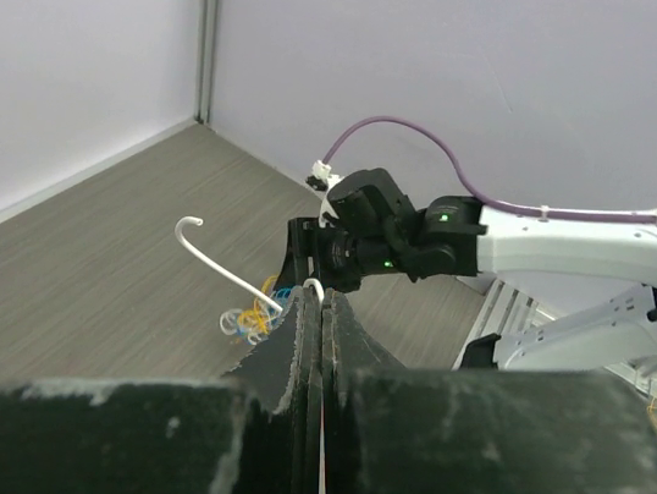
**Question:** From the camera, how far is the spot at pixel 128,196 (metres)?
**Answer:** Approx. 0.846 meters.

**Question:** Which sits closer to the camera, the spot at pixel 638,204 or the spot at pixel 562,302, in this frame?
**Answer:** The spot at pixel 638,204.

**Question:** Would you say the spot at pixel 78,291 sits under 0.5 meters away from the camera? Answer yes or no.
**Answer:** No.

